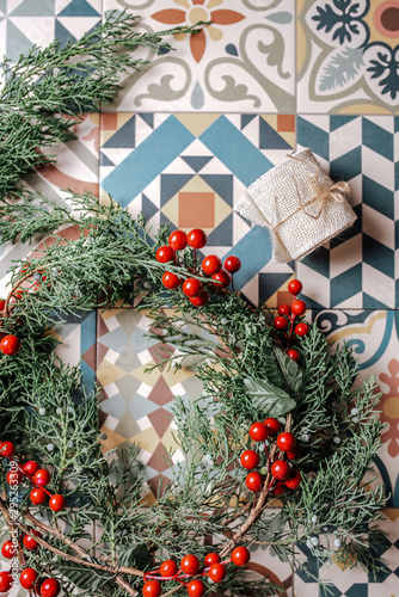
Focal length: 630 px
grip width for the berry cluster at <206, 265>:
6.3cm
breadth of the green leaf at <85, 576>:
2.7cm
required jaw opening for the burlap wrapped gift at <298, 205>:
10.0cm
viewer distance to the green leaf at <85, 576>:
53.4cm
